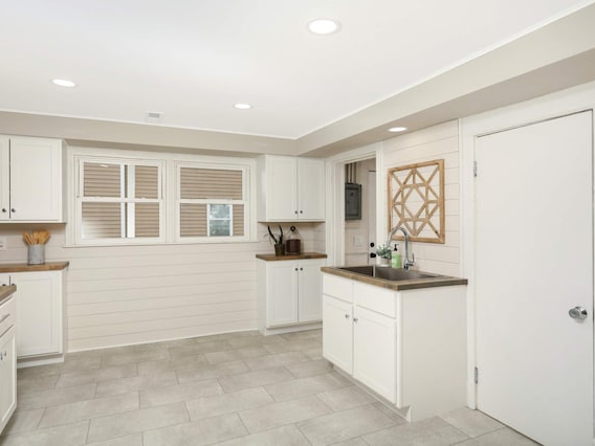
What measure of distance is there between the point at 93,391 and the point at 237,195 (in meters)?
2.61

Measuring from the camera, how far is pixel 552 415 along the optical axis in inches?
94.8

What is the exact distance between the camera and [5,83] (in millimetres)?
2896

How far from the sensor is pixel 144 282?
454 centimetres

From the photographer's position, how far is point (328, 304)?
12.0 ft

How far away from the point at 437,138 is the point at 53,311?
3754 millimetres

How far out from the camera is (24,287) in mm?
3697

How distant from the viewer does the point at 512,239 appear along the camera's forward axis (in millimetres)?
2662

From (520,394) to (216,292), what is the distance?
10.9 feet

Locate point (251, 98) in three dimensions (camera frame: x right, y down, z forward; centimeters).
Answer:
(-37, -101, 328)

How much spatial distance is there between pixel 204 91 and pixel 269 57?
86 centimetres

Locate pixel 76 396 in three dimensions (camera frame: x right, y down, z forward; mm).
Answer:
(-1722, 1354, 3171)

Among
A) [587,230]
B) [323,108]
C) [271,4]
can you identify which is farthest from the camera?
[323,108]

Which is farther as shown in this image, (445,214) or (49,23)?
(445,214)

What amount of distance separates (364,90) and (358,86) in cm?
11

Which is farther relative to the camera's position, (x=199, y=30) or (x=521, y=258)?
(x=521, y=258)

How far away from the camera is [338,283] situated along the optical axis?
349 centimetres

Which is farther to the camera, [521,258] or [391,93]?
[391,93]

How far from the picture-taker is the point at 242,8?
1.88 m

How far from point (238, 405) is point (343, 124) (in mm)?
2602

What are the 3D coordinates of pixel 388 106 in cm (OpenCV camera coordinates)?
(71, -92, 318)

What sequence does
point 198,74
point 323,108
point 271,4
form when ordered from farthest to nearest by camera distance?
point 323,108
point 198,74
point 271,4

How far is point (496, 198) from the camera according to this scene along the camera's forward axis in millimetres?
2766
